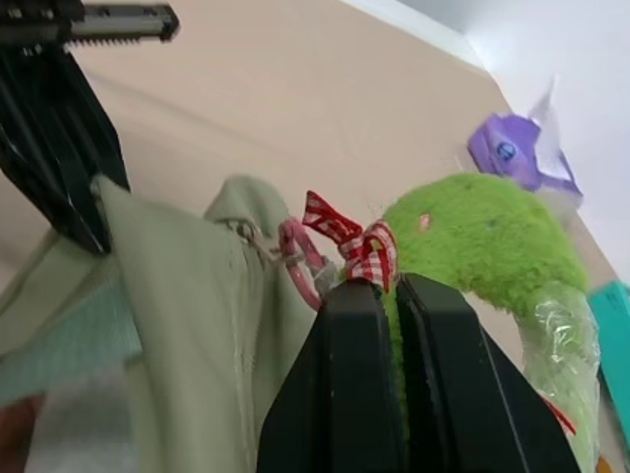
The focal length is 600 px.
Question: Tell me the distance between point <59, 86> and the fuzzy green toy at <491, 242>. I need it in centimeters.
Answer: The 3D distance between point <59, 86> and the fuzzy green toy at <491, 242> comes to 15.3 cm.

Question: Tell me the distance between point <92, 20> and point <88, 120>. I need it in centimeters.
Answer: The 3D distance between point <92, 20> and point <88, 120> comes to 3.6 cm.

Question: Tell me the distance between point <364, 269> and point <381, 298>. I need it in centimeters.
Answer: The 3D distance between point <364, 269> and point <381, 298> comes to 0.9 cm.

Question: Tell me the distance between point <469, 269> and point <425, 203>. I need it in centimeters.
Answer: The 3D distance between point <469, 269> and point <425, 203> comes to 1.6 cm.

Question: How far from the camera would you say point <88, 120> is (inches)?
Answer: Along the camera's viewing axis, point <88, 120> is 7.9 in out.

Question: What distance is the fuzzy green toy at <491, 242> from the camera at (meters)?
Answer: Relative to the camera, the fuzzy green toy at <491, 242> sits at a depth of 0.112 m.

